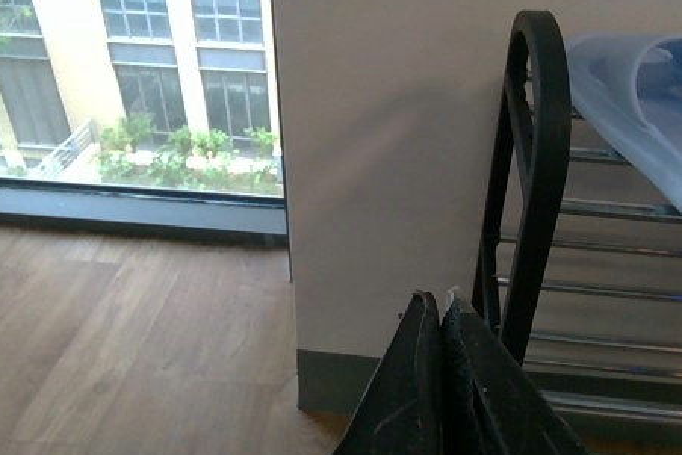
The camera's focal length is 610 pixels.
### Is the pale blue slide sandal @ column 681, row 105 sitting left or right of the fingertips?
Right, judging by the image.

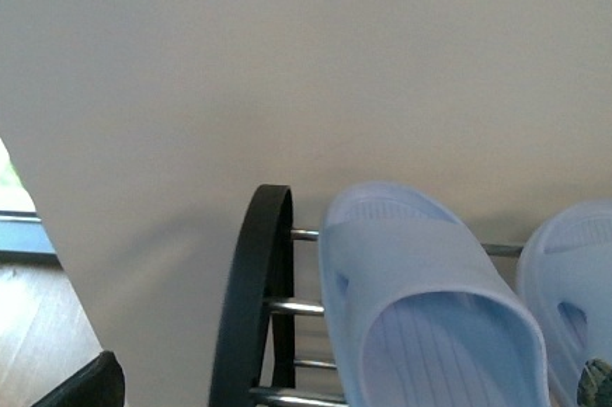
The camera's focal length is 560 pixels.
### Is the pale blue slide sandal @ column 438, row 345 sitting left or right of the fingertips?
Right, judging by the image.

